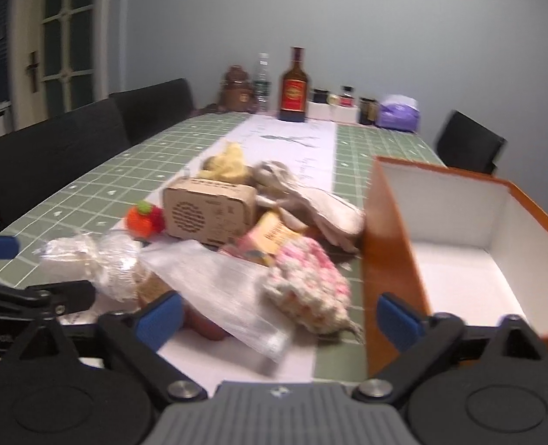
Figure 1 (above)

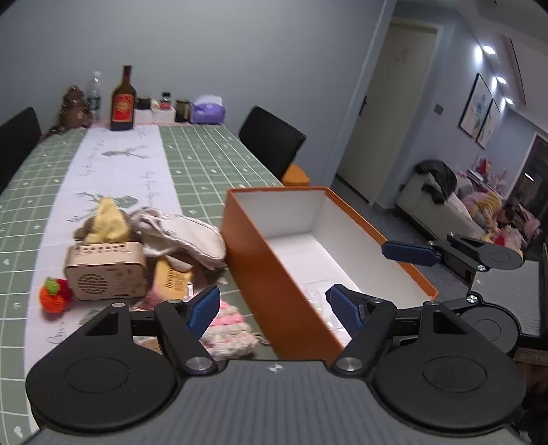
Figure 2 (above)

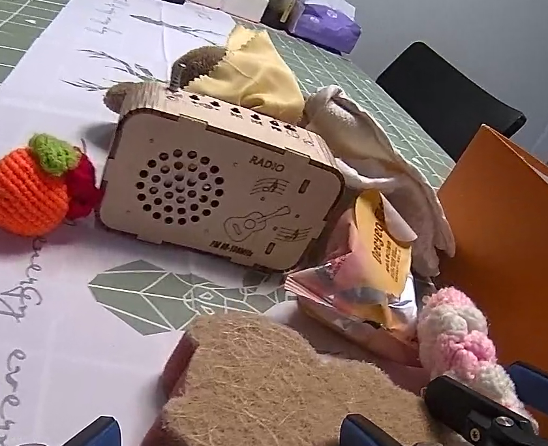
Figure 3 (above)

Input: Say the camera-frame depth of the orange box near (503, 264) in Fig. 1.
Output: 37.5 cm
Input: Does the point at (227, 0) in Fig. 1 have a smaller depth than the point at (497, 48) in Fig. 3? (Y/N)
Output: Y
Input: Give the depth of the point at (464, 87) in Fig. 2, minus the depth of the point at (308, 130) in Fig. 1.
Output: 94.6 cm
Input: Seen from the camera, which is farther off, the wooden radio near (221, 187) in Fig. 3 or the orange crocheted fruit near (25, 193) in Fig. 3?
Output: the wooden radio
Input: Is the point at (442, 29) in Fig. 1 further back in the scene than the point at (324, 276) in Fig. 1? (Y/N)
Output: Y
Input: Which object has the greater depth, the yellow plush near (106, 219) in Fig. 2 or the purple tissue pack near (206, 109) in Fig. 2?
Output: the purple tissue pack
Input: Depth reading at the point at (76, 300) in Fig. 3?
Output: 19.6 cm
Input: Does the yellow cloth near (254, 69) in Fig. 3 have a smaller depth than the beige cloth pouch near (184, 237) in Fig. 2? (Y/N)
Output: Y
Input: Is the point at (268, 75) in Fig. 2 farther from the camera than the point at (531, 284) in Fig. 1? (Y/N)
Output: Y
